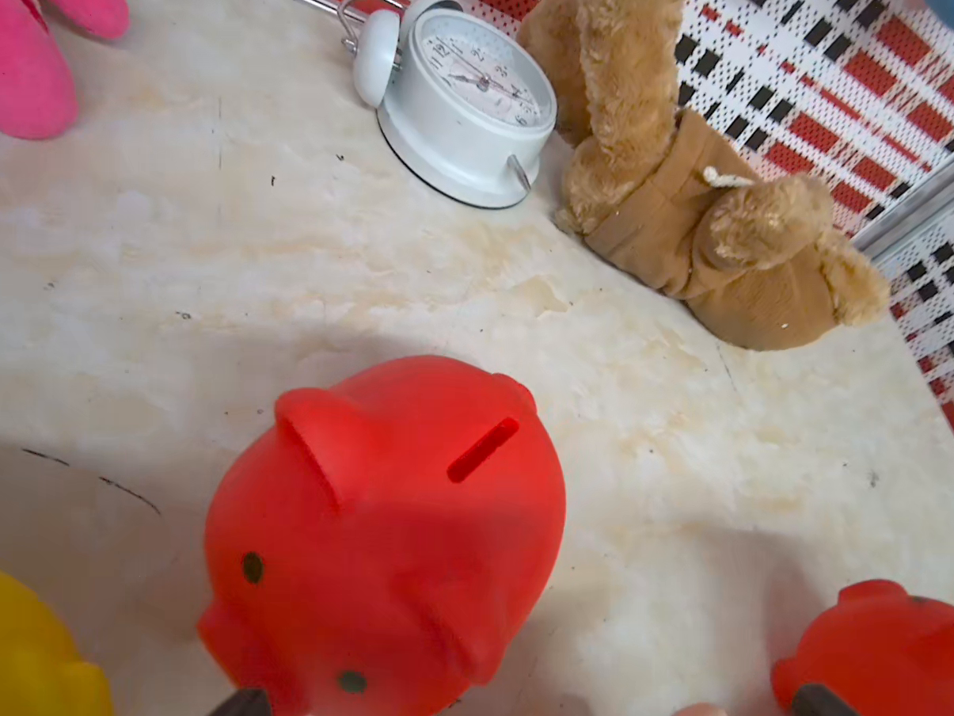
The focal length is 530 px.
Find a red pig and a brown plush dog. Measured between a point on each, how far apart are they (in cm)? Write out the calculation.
Red pig: pixel (389, 512), depth ~ 13.2 cm
Brown plush dog: pixel (733, 241), depth ~ 31.6 cm
Gap in the image plane ~ 19.5 cm
Depth gap = 31.6 - 13.2 = 18.4 cm
Distance = sqrt(gap in the image plane**2 + depth gap**2) = sqrt(19.5**2 + 18.4**2) = 26.8 cm
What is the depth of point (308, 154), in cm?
31.1
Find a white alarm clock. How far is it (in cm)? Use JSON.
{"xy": [458, 93], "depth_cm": 32.5}
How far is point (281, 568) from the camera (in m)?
0.130
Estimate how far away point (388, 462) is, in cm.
13.5
